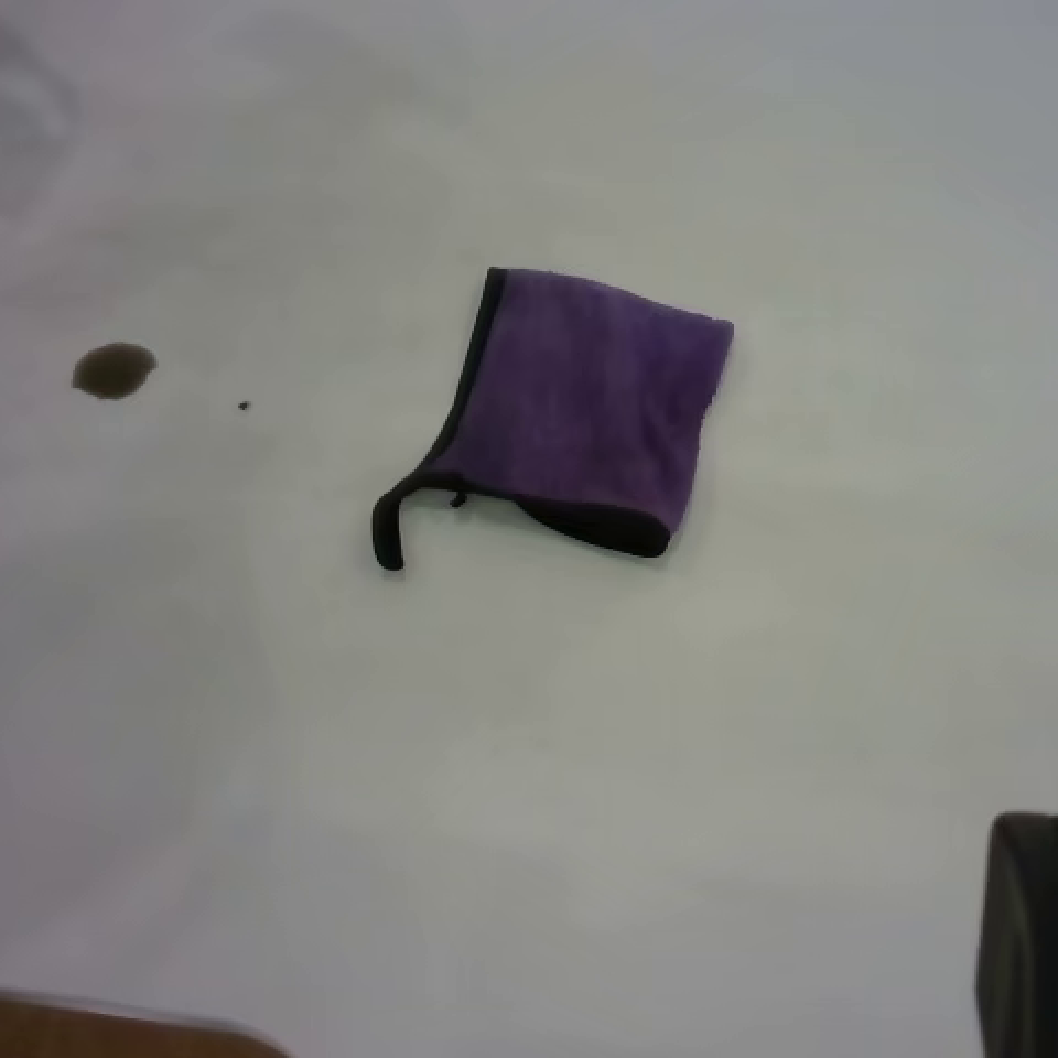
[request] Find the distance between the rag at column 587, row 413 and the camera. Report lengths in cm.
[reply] approximately 56.7 cm
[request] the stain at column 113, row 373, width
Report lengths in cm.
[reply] approximately 3.0 cm
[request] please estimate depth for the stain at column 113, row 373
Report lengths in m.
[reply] approximately 0.579 m
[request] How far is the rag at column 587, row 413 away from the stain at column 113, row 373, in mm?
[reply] approximately 204 mm
